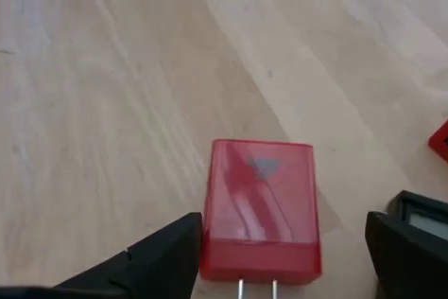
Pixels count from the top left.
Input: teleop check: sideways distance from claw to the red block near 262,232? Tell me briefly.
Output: Should be 0.7 centimetres to the left.
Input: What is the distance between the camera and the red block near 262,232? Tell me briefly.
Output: About 11.5 centimetres.
